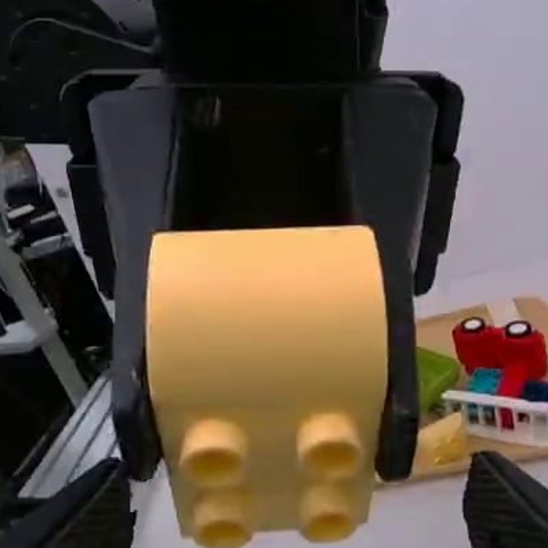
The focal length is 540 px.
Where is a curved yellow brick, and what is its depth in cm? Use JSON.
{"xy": [269, 314], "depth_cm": 7.2}
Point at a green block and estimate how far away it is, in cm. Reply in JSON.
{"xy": [434, 376], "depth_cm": 55.8}
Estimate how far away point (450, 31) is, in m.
0.677
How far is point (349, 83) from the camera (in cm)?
12.2
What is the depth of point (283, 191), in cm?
13.1
